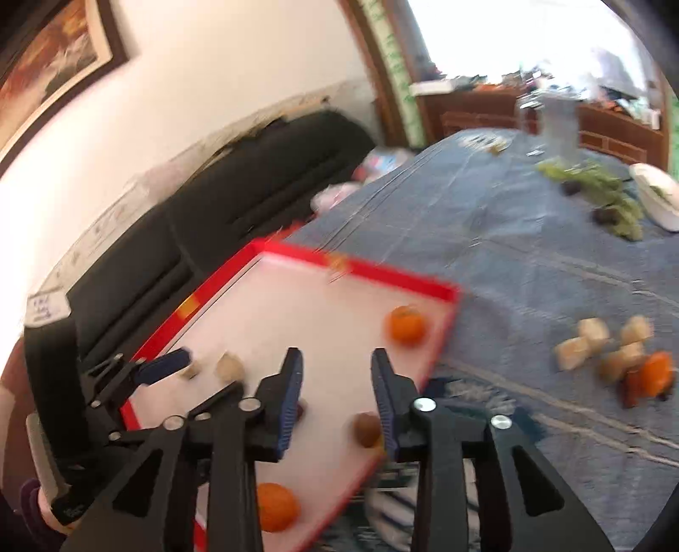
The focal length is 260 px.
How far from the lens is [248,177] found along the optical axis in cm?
91.0

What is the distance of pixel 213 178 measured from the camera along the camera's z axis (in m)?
0.852

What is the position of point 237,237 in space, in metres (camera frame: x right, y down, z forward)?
(-0.361, -0.181, 0.895)

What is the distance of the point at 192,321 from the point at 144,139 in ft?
3.366

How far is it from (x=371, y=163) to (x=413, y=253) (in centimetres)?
80.1

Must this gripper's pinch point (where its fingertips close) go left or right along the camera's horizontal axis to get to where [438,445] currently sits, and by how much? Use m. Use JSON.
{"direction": "right", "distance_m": 0.026}

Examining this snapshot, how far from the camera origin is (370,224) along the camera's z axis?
0.336 m

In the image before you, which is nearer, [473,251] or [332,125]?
[473,251]

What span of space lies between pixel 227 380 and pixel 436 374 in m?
0.166

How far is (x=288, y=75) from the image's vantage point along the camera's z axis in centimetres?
101.0

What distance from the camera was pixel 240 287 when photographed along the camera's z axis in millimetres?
308

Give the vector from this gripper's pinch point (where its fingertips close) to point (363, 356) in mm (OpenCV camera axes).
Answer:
(19, 16, 67)

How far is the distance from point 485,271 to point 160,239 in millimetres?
951

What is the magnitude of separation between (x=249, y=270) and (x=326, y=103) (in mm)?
1138

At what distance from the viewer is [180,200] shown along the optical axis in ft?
2.601

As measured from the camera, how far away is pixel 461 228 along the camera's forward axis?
0.902ft

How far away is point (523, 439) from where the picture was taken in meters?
0.054

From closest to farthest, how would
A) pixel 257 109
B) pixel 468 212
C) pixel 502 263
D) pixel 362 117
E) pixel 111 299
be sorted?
pixel 502 263 → pixel 468 212 → pixel 111 299 → pixel 257 109 → pixel 362 117

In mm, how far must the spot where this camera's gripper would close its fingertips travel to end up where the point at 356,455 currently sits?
72

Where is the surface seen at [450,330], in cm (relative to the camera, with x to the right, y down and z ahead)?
(9.0, 3.5, 19.2)

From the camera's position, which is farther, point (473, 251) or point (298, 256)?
point (298, 256)

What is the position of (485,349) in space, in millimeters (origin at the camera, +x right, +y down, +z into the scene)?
(111, 46, 168)

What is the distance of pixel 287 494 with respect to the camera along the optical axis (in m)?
0.112

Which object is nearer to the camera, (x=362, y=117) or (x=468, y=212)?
(x=468, y=212)

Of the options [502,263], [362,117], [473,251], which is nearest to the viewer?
[502,263]

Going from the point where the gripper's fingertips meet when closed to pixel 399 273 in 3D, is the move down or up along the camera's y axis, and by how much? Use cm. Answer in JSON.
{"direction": "up", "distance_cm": 4.8}

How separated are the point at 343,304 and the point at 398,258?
0.272 feet
